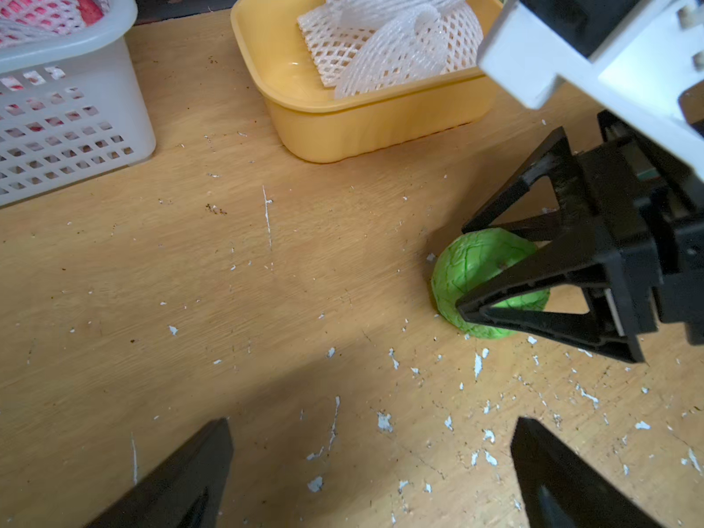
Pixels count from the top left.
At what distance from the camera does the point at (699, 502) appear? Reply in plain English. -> The camera depth at the point at (699, 502) is 165 mm.
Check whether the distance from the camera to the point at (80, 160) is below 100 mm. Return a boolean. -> false
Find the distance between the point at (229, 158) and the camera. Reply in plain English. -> As far as I can tell, the point at (229, 158) is 269 mm from the camera.
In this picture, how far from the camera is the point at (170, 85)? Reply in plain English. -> Along the camera's viewing axis, the point at (170, 85) is 308 mm out.
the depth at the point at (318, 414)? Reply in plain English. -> The point at (318, 414) is at a depth of 184 mm.
